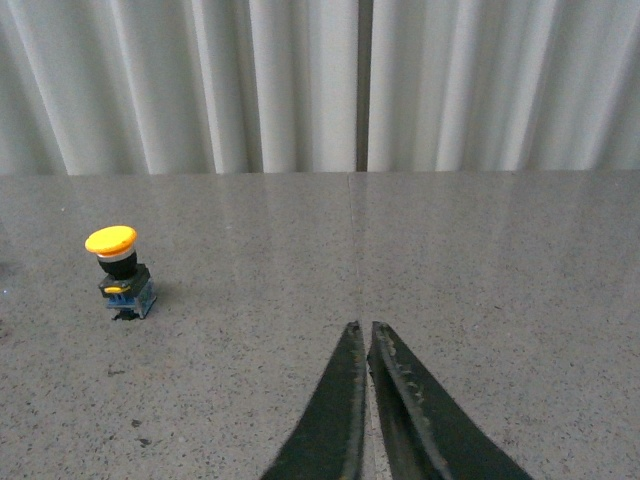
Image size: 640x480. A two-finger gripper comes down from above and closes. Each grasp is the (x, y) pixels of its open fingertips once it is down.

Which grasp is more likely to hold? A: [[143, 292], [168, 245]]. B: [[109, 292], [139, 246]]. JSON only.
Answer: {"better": "B", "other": "slips"}

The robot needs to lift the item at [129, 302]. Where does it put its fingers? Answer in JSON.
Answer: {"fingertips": [[82, 279], [156, 258]]}

